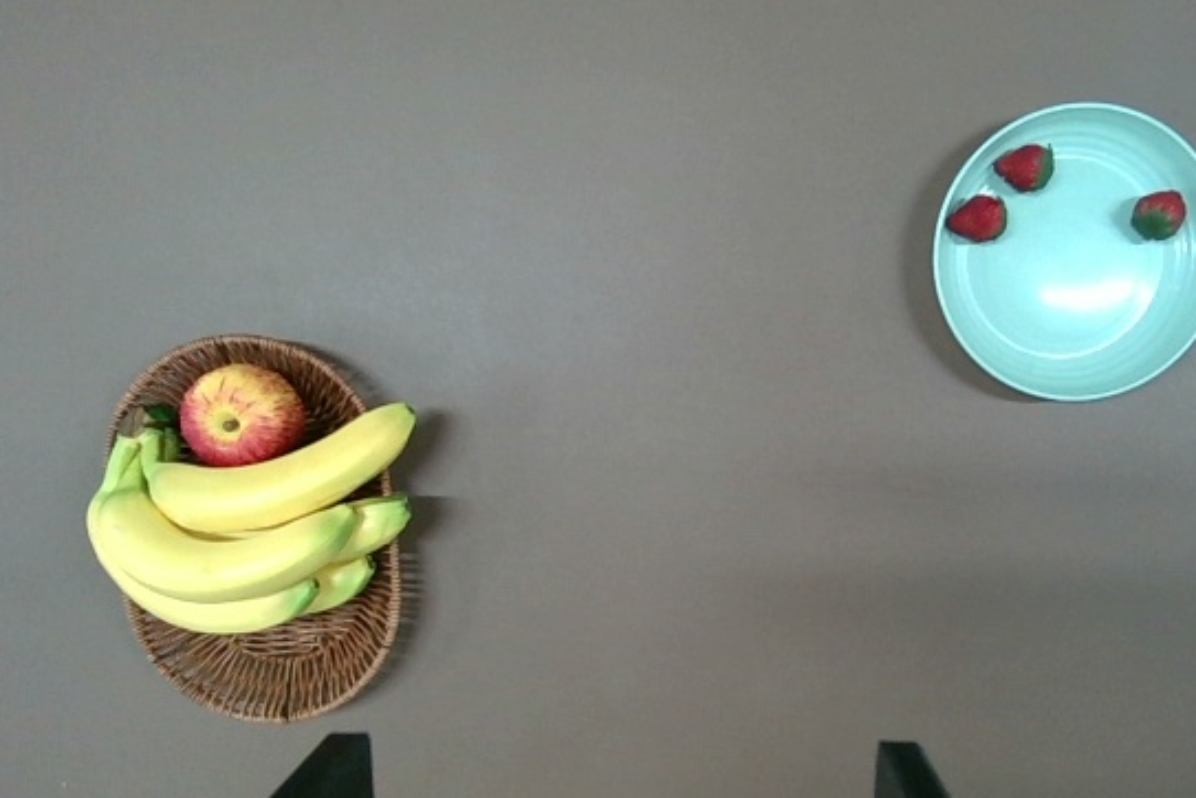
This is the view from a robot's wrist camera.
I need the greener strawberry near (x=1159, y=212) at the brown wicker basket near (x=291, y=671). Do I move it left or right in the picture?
left
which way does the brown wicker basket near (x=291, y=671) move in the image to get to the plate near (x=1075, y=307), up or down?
up
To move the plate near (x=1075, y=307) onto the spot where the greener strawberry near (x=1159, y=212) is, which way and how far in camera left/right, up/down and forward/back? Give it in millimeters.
41 right, 57 up, 34 back
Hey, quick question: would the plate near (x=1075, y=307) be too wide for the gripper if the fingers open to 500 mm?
No
